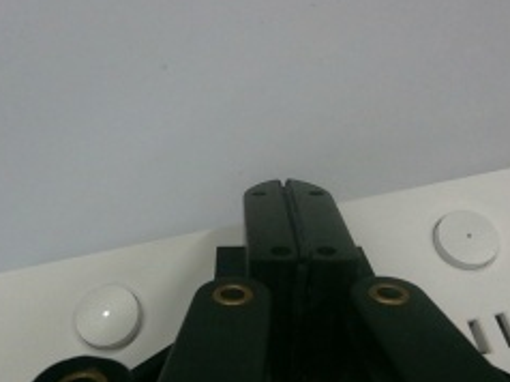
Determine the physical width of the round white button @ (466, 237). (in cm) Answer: 1.5 cm
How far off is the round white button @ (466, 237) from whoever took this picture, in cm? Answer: 11.1 cm
